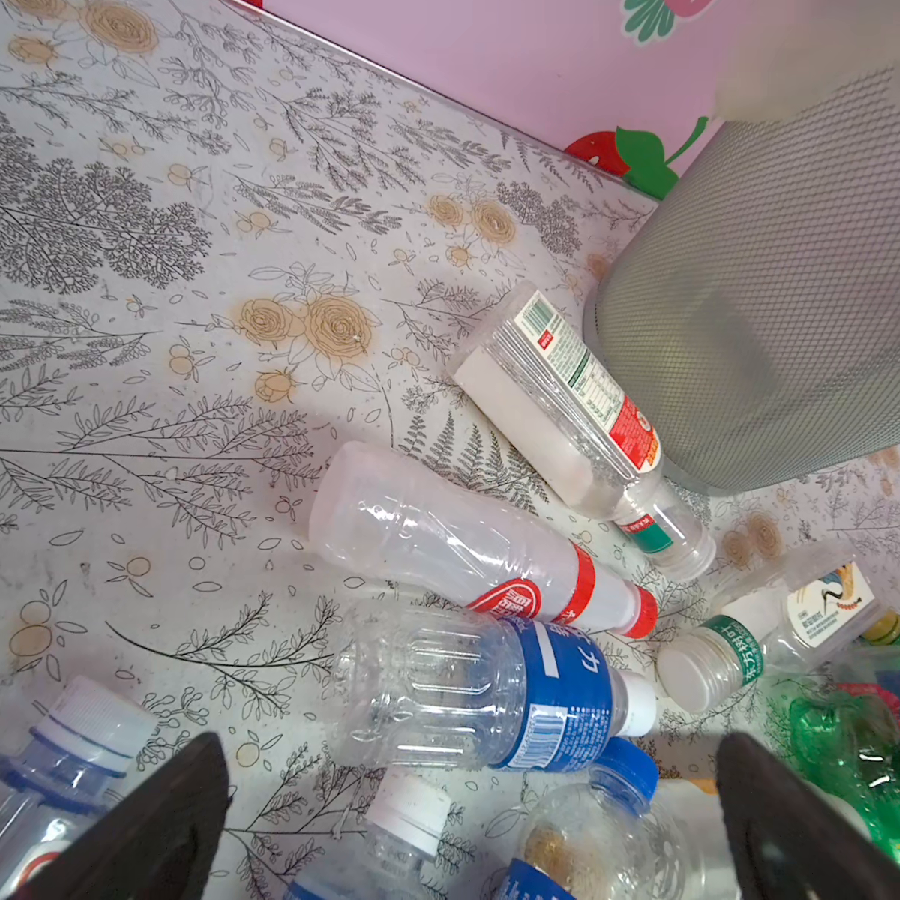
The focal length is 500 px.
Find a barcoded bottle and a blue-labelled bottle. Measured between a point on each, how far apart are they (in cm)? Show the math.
Barcoded bottle: pixel (464, 688), depth: about 20.6 cm
Blue-labelled bottle: pixel (374, 867), depth: about 19.9 cm
Gap in the image plane: about 7.3 cm
Depth gap = 20.6 - 19.9 = 0.7 cm
Distance = sqrt(gap in the image plane^2 + depth gap^2) = sqrt(7.3^2 + 0.7^2) = 7.3 cm
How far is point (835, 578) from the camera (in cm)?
33.7
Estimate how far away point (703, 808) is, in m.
0.26
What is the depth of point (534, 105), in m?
0.47
